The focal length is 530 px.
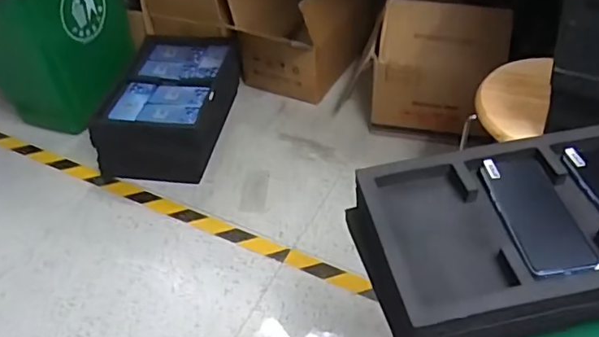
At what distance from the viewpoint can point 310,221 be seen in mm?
1381

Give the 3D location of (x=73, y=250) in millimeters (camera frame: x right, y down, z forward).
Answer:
(-552, 199, 1323)

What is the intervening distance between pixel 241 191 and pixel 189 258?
0.242 m

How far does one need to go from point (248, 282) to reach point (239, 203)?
0.248m

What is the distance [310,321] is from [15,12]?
3.470 ft

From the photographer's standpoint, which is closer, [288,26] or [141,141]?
[141,141]

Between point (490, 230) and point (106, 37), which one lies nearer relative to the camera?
point (490, 230)

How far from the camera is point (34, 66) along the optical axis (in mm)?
1502

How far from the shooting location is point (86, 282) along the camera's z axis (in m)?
1.243

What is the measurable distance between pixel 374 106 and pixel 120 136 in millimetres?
709

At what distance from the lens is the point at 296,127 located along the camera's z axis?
1.663 metres

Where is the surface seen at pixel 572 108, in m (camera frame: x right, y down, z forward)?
(0.441, -0.097, 0.847)

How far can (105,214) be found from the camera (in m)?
1.407

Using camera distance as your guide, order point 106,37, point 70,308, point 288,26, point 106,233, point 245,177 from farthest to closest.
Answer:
point 288,26 > point 106,37 > point 245,177 > point 106,233 > point 70,308

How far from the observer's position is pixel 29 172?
1.538m

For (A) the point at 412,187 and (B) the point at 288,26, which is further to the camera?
(B) the point at 288,26

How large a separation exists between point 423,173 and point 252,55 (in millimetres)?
1192

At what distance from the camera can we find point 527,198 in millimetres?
636

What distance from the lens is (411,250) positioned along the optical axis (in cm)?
59.4

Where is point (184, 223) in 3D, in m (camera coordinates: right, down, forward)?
(-0.296, 0.141, 1.383)

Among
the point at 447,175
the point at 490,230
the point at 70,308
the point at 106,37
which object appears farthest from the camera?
the point at 106,37

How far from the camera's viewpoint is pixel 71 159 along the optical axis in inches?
61.16

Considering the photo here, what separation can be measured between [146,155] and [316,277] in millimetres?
576
